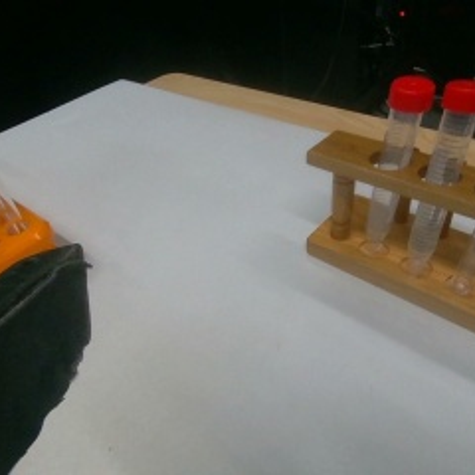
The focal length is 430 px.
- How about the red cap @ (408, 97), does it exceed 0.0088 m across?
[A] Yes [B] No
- [A]
